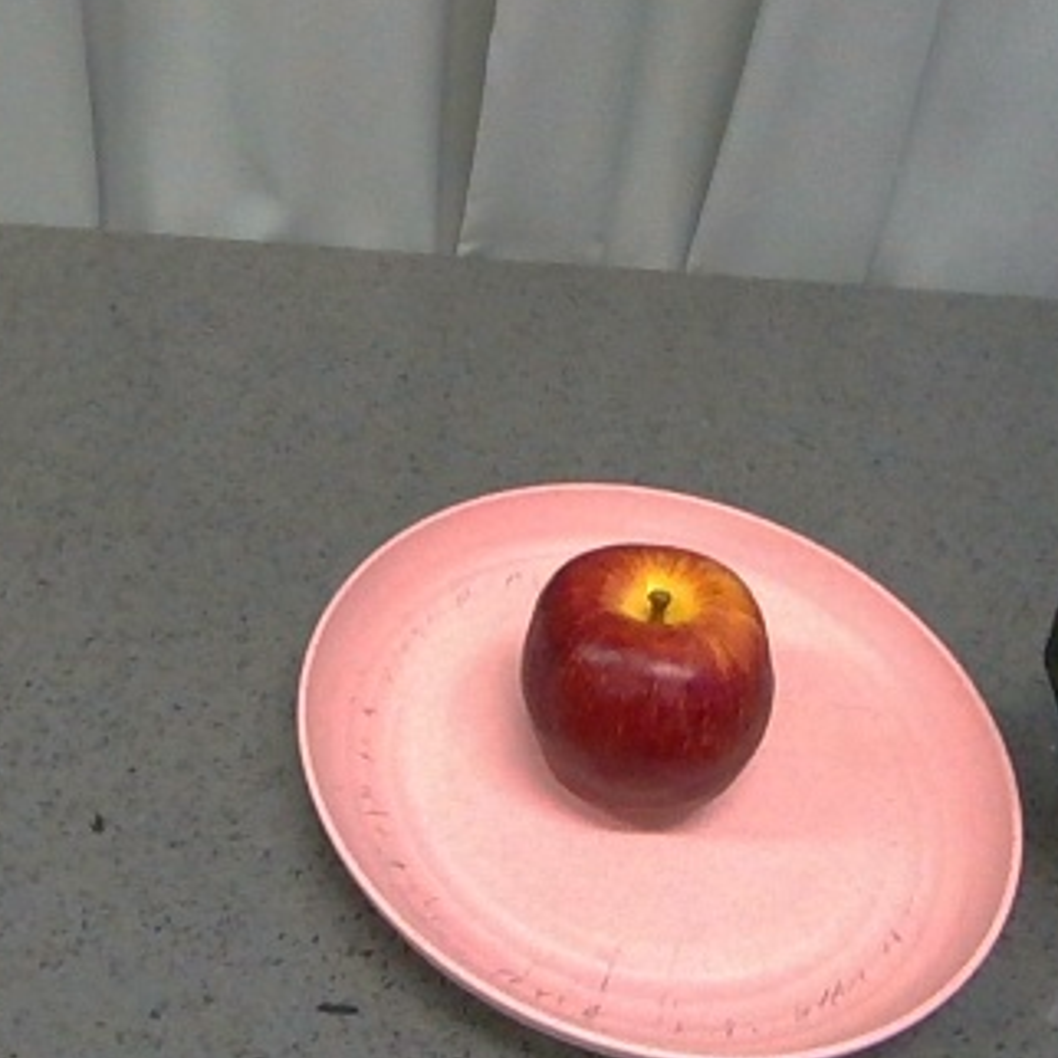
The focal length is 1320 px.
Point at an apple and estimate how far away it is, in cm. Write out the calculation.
Position in the image: (645, 675)
Edges: (647, 543), (647, 819)
Apparent size = 819 - 543 = 276 px
Physical size ~ 8.4 cm
Distance = focal length * physical size / apparent size = 1320 * 8.4 / 276 = 40.2 cm
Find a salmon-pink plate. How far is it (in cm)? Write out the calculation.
Position in the image: (777, 931)
Edges: (305, 659), (1010, 894)
Apparent size = sqrt((1010 - 305)**2 + (894 - 659)**2) = 743 px
Physical size ~ 22.1 cm
Distance = focal length * physical size / apparent size = 1320 * 22.1 / 743 = 39.3 cm
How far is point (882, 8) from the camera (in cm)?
63.1
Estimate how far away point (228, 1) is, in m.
0.665
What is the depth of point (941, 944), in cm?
37.1
